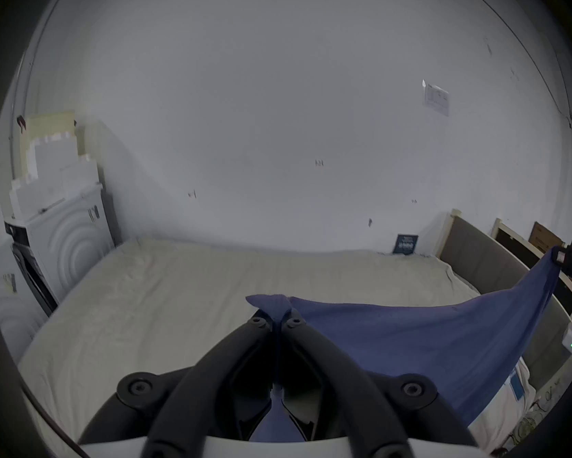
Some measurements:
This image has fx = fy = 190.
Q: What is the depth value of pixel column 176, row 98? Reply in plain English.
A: Looks like 71.6 centimeters.
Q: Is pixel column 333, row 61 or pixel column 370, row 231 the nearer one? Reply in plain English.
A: Pixel column 333, row 61 is the nearer one.
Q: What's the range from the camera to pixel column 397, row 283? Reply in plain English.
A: 81.3 centimeters or so.
